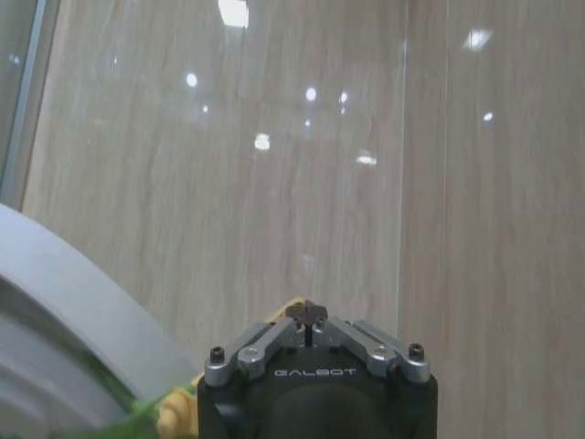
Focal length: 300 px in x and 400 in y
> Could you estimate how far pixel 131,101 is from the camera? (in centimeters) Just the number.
82.3
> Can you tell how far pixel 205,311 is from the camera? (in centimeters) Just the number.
76.4
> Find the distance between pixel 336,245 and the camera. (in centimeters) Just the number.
77.0
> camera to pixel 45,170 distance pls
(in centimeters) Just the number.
81.3
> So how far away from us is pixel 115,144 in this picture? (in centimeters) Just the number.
81.2
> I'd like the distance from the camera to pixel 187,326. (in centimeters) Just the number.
76.2
